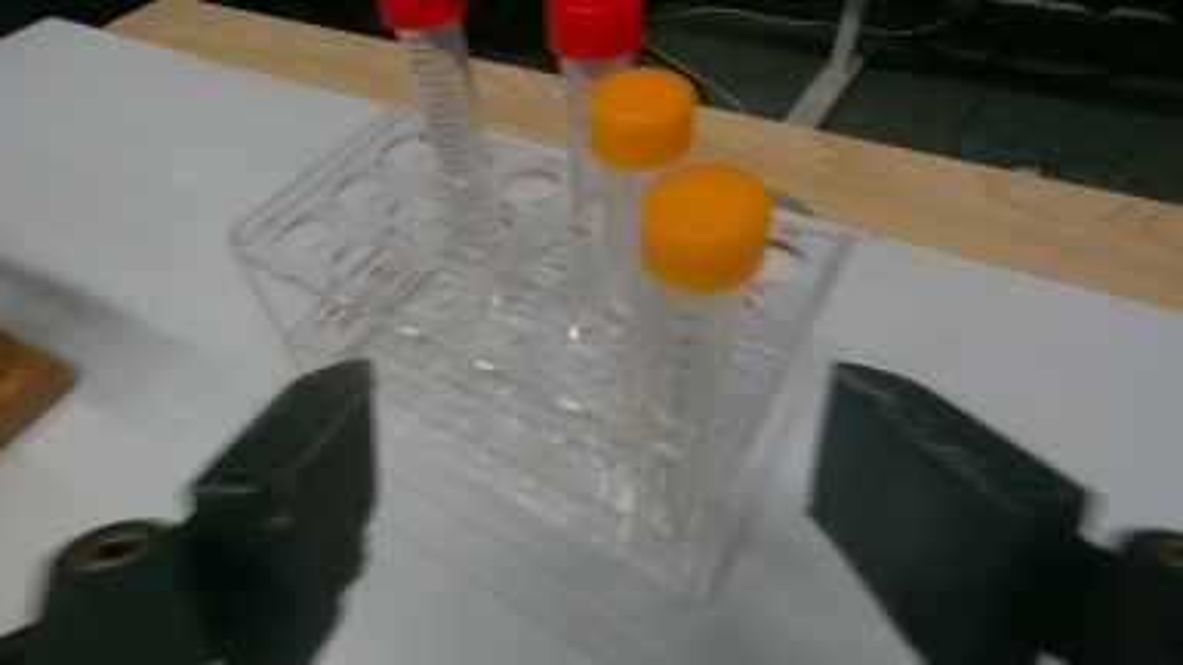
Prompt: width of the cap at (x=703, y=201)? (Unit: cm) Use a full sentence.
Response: Edge to edge, the cap at (x=703, y=201) spans 2.0 centimetres.

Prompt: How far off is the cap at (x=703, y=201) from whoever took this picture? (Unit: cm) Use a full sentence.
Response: Seen from the camera, the cap at (x=703, y=201) lies at a depth of 11.0 centimetres.

